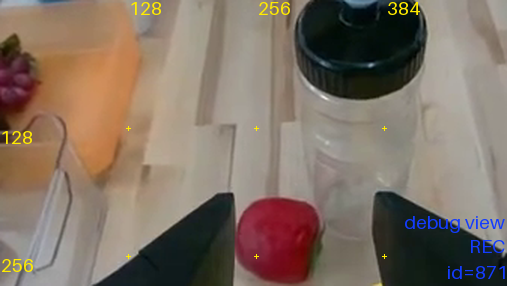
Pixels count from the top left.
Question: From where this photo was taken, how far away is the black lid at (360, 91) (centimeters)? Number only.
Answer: 23.8

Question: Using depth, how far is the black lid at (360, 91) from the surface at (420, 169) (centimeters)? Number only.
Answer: 21.0

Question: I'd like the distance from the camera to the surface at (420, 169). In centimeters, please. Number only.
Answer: 42.1

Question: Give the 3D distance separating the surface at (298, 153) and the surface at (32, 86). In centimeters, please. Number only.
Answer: 30.8

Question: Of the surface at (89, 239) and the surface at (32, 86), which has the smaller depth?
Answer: surface at (89, 239)

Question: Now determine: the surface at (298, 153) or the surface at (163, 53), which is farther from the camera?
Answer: surface at (163, 53)

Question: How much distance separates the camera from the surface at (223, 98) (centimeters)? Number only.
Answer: 49.9

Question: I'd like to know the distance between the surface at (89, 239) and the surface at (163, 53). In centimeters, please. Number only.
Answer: 22.4

